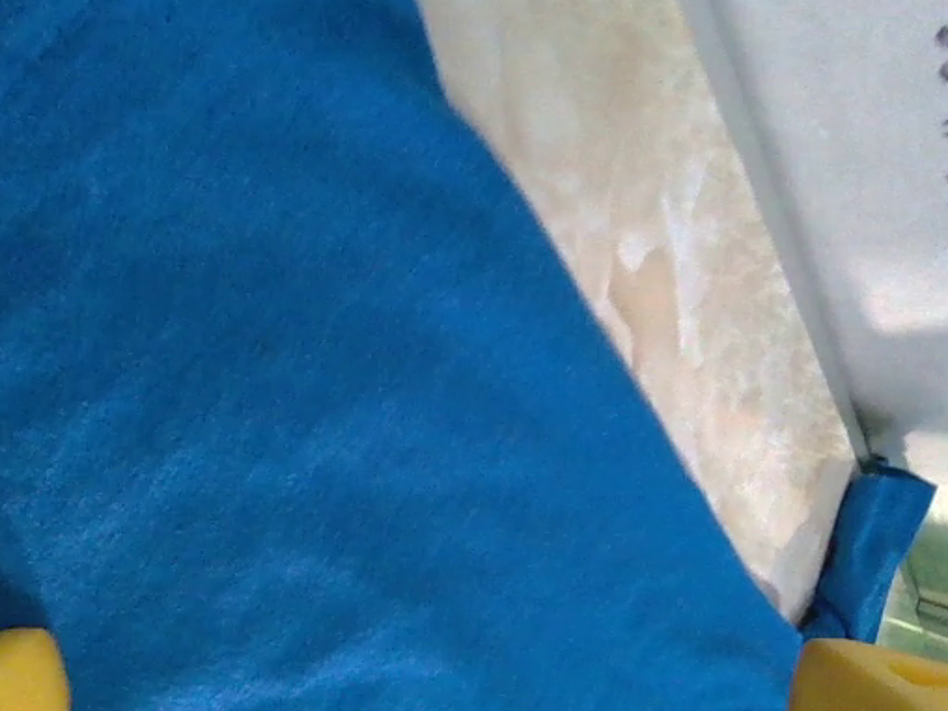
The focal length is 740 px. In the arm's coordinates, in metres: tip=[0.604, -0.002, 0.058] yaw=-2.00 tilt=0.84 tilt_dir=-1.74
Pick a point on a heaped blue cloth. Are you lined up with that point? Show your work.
Heaped blue cloth: at (234, 390)
Spot straight below the gripper: (270, 584)
Offset right in the image ≈ -0.003 m
Offset up in the image ≈ 0.031 m
Image right, in the arm's axes = (cos(yaw), sin(yaw)) = (cos(-2.00), sin(-2.00)) = (-0.416, -0.909)
Image up, in the arm's axes = (-sin(yaw), cos(yaw)) = (0.909, -0.416)
Move = offset right * image right + offset up * image up = -0.003 * (-0.416, -0.909) + 0.031 * (0.909, -0.416) = (0.029, -0.010) m
New position = tip + move = (0.604, -0.002) + (0.029, -0.010) = (0.633, -0.012) m
Length of the move = sqrt(0.029^2 + (-0.010)^2) = 0.031 m
Lined up (within 0.02 m)? 0.031 >= 0.02, so no
